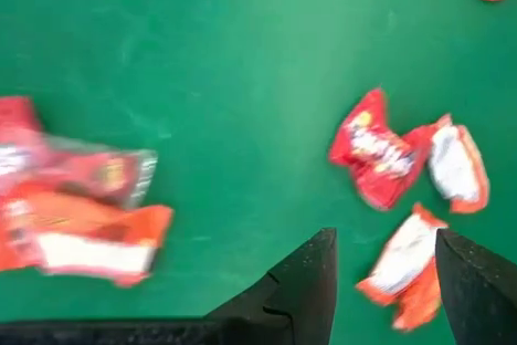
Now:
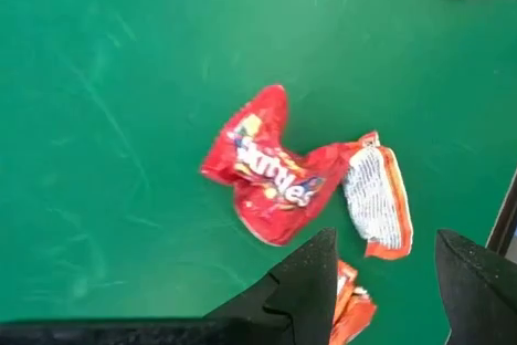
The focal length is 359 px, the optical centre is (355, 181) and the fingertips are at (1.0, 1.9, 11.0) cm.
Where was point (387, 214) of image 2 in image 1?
[466, 176]
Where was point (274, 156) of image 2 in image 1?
[385, 138]
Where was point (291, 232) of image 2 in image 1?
[395, 197]
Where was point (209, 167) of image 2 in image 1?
[333, 155]
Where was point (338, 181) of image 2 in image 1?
[426, 155]
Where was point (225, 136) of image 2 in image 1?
[344, 130]
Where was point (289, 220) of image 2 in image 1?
[395, 188]
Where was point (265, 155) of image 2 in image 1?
[379, 138]
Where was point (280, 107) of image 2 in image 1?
[382, 103]
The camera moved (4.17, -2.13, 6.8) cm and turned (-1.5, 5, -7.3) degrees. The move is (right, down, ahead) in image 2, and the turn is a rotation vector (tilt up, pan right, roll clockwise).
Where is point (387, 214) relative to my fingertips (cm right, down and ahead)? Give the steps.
In image 1: (466, 176)
Lens distortion: small
Corrected for the turn = (466, 176) rotated by (1.5, -5, 7.3) degrees = (433, 179)
Parallax in x = 433 - 387 = 46 px
Pixels from centre = 433 - 355 = 78 px
Depth = (focal length × move right - pixels from centre × move ahead) / parallax = (359 × 4.17 - 78 × 6.8) / 46 = (1497.03 - 530.4) / 46 = 966.63 / 46 = 21.0 cm
Right of the camera = (x - centre x) × depth / focal length = (387 - 355) × 21.0 / 359 = 1.9 cm
Down from the camera = (y - centre y) × depth / focal length = (214 - 181) × 21.0 / 359 = 1.9 cm
From the fingertips = (right, down, depth) - fingertips = (1.9, 1.9, 21.0) - (1.0, 1.9, 11.0) = (0.9, 0.0, 10.0) cm
Between the fingers? no
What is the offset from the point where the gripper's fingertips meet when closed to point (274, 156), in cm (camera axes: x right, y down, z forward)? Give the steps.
In image 1: (385, 138)
Lens distortion: small
Corrected for the turn = (385, 138) rotated by (1.5, -5, 7.3) degrees = (360, 131)
Parallax in x = 360 - 274 = 86 px
Pixels from centre = 360 - 355 = 5 px
Depth = (focal length × move right - pixels from centre × move ahead) / parallax = (359 × 4.17 - 5 × 6.8) / 86 = (1497.03 - 34) / 86 = 1463.03 / 86 = 17.0 cm
Right of the camera = (x - centre x) × depth / focal length = (274 - 355) × 17.0 / 359 = -3.8 cm
Down from the camera = (y - centre y) × depth / focal length = (156 - 181) × 17.0 / 359 = -1.2 cm
From the fingertips = (right, down, depth) - fingertips = (-3.8, -1.2, 17.0) - (1.0, 1.9, 11.0) = (-4.8, -3.1, 6.0) cm
Between the fingers? no
